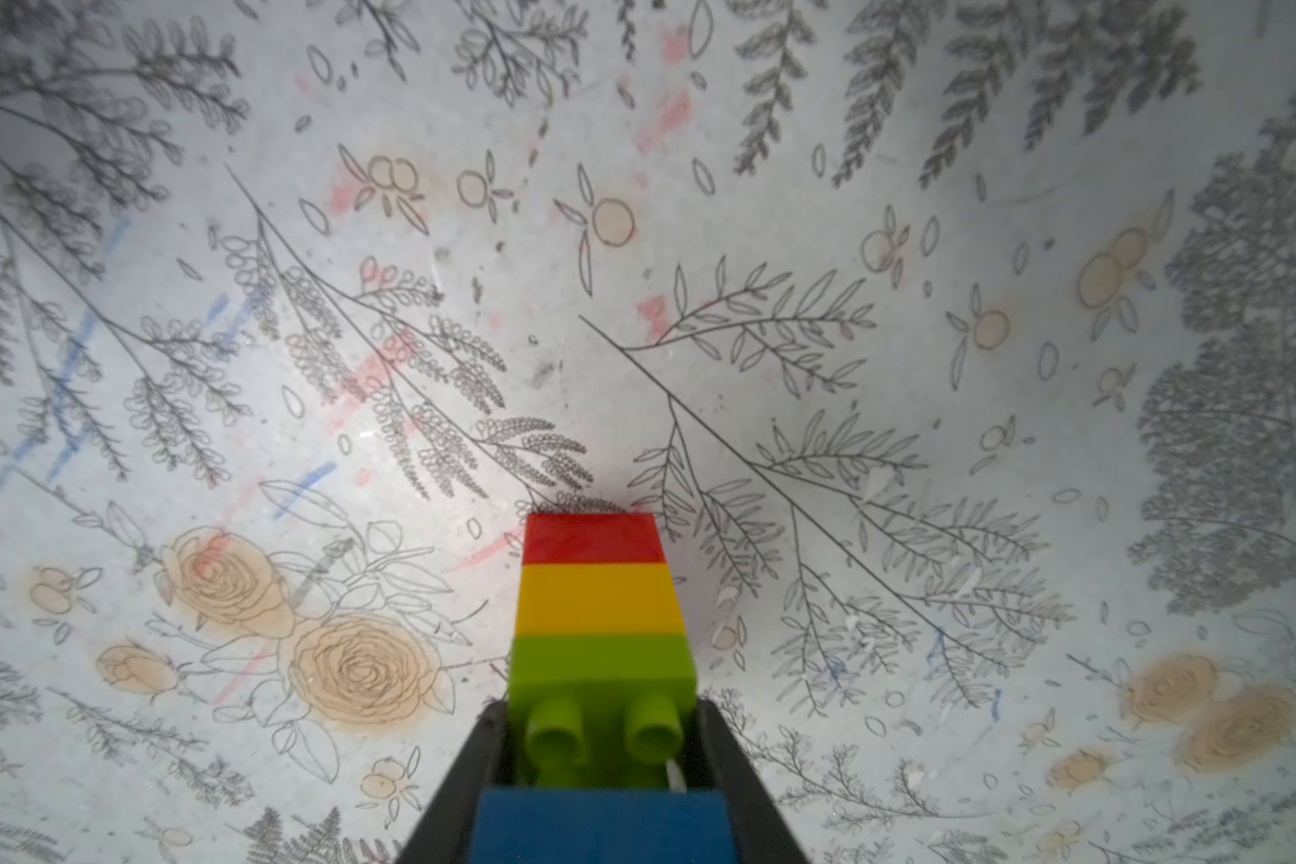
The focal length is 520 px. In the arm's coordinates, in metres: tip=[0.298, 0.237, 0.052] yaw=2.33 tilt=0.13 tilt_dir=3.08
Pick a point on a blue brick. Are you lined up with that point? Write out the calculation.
Blue brick: at (600, 842)
Going straight down, the gripper lands at: (602, 728)
Gap right in the picture ~ -0.003 m
Gap up in the picture ~ 0.015 m, after correcting for the viewing angle (in raw pixels, the point is below the landing spot)
Picture right, in the arm's axes = (cos(yaw), sin(yaw)) = (cos(2.33), sin(2.33)) = (-0.688, 0.725)
Picture up, in the arm's axes = (-sin(yaw), cos(yaw)) = (-0.725, -0.688)
Move = gap right * picture right + gap up * picture up = -0.003 * (-0.688, 0.725) + 0.015 * (-0.725, -0.688) = (-0.009, -0.012) m
Target = tip + move = (0.298, 0.237) + (-0.009, -0.012) = (0.289, 0.225) m
Length of the move = sqrt((-0.009)**2 + (-0.012)**2) = 0.015 m
Lined up (within 0.02 m)? 0.015 < 0.02, so yes
